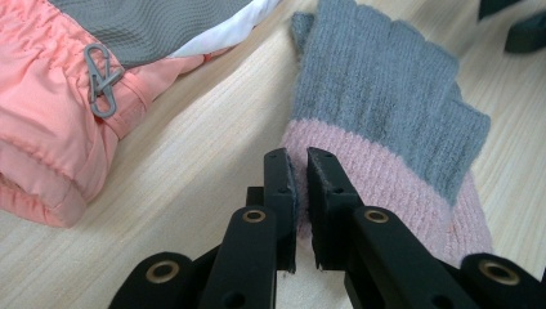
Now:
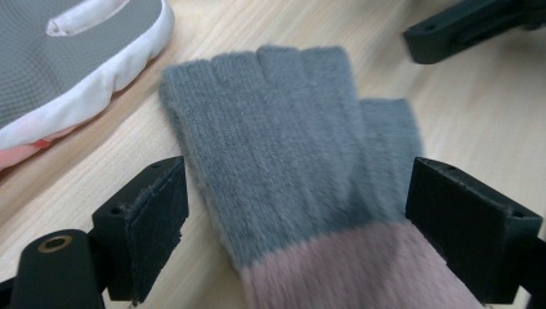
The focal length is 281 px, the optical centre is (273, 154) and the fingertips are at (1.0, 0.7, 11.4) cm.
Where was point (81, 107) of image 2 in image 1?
[236, 32]
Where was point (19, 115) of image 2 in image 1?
[203, 30]
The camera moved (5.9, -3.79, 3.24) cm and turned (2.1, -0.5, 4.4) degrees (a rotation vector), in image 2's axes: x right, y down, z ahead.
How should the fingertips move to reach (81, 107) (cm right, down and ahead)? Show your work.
Same point in image 1: (236, 32)
Lens distortion: small
Corrected for the turn = (236, 32) rotated by (-2.1, 0.5, -4.4) degrees = (230, 47)
Disparity in x = 230 - 81 = 149 px
Pixels from centre = 230 - 273 = -43 px
Depth = (focal length · move right - pixels from centre · move ahead) / disparity = (281 · 5.9 - (-43) · 3.24) / 149 = (1657.9 - (-139.32)) / 149 = 1797.22 / 149 = 12.1 cm
Right of the camera ≈ -8.4 cm
Down from the camera ≈ -2.1 cm
Offset = (right, down, depth) - fingertips = (-8.4, -2.1, 12.1) - (1.0, 0.7, 11.4) = (-9.4, -2.8, 0.7) cm
Between the fingers? no
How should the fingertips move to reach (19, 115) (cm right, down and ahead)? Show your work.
Same point in image 1: (203, 30)
Lens distortion: small
Corrected for the turn = (203, 30) rotated by (-2.1, 0.5, -4.4) degrees = (198, 48)
Disparity in x = 198 - 19 = 179 px
Pixels from centre = 198 - 273 = -75 px
Depth = (focal length · move right - pixels from centre · move ahead) / disparity = (281 · 5.9 - (-75) · 3.24) / 179 = (1657.9 - (-243)) / 179 = 1900.9 / 179 = 10.6 cm
Right of the camera = (x - centre x) · depth / focal length = (19 - 273) · 10.6 / 281 = -9.6 cm
Down from the camera = (y - centre y) · depth / focal length = (115 - 154) · 10.6 / 281 = -1.5 cm
Offset = (right, down, depth) - fingertips = (-9.6, -1.5, 10.6) - (1.0, 0.7, 11.4) = (-10.6, -2.2, -0.8) cm
Between the fingers? no
